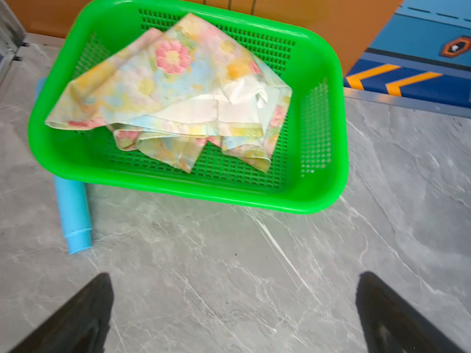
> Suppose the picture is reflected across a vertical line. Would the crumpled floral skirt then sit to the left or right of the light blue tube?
Left
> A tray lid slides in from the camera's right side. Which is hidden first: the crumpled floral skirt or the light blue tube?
The crumpled floral skirt
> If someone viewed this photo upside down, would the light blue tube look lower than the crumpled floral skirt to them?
No
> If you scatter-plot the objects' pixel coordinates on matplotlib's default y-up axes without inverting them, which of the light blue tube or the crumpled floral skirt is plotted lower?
The crumpled floral skirt
